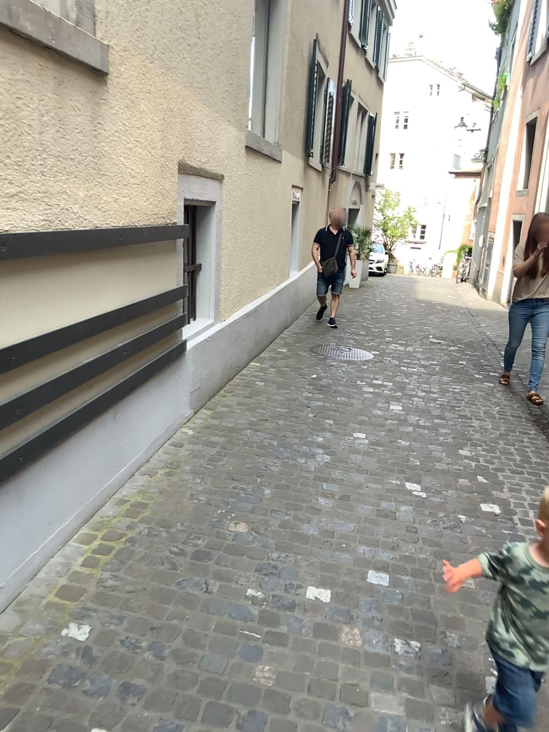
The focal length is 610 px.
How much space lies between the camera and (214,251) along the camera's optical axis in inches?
183

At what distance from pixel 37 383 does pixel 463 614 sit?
5.97ft

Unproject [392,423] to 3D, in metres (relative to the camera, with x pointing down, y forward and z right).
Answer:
(0.48, 4.49, 0.87)

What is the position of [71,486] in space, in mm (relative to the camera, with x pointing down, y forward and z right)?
(524, 2490, -825)

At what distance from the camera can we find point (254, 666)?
1.98m

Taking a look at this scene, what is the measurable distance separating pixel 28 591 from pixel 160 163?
2178 millimetres

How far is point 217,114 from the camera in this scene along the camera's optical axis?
14.0 feet

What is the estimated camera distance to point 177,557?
8.25 ft

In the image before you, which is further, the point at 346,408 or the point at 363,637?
the point at 346,408

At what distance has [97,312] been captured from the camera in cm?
268

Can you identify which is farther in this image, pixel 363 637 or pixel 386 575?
pixel 386 575

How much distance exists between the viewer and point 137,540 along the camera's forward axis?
8.52 ft

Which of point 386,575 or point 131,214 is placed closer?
point 386,575

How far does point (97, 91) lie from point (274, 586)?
2.12m

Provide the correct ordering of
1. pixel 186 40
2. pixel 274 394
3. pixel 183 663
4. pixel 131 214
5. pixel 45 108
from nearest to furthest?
pixel 183 663, pixel 45 108, pixel 131 214, pixel 186 40, pixel 274 394

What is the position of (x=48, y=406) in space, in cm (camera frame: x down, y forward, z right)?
(18, 227, -84)

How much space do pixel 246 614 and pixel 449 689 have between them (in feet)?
2.38

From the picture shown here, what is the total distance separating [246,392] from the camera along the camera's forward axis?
4.91 metres

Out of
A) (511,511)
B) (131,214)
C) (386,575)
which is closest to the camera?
(386,575)

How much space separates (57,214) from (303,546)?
67.8 inches

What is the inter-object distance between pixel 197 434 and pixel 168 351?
591mm

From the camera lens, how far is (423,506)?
321cm

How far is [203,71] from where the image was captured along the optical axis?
3.86 meters
